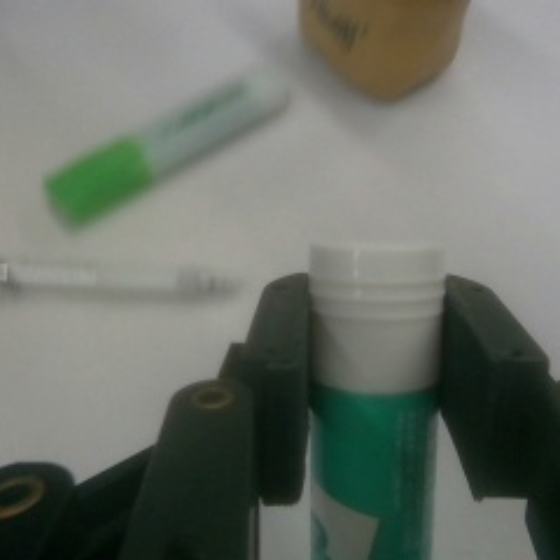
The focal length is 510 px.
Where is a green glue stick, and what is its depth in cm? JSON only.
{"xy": [120, 169], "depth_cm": 21.3}
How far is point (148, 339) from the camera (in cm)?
19.5
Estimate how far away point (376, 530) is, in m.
0.081
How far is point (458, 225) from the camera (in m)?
0.231
